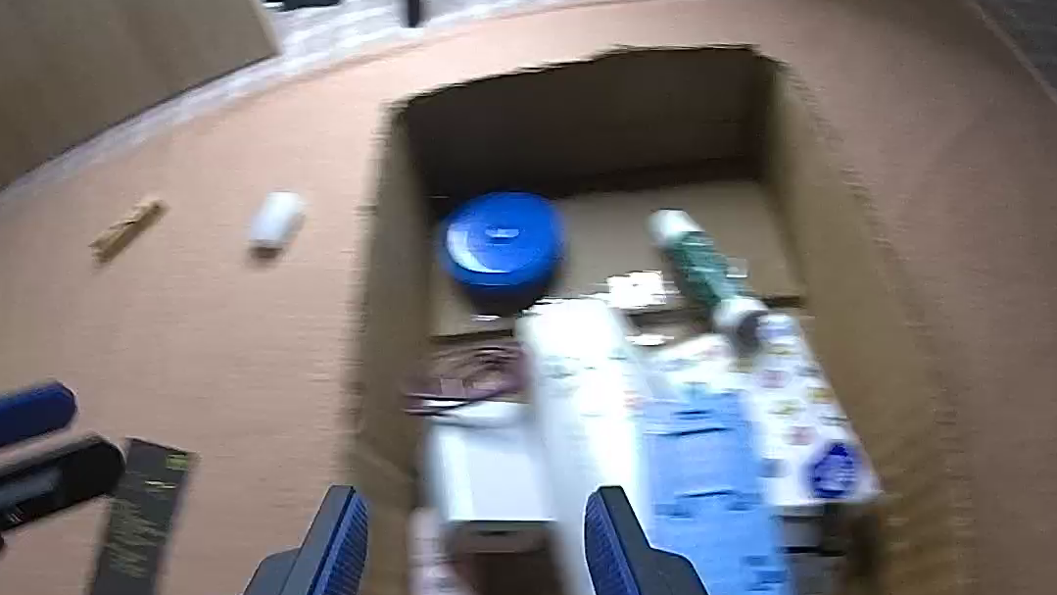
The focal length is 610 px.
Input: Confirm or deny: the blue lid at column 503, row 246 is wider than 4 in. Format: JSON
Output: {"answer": false}
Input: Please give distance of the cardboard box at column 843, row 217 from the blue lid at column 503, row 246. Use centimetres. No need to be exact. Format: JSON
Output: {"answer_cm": 14}
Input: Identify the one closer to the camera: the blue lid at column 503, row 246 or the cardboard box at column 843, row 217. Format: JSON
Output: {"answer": "cardboard box"}
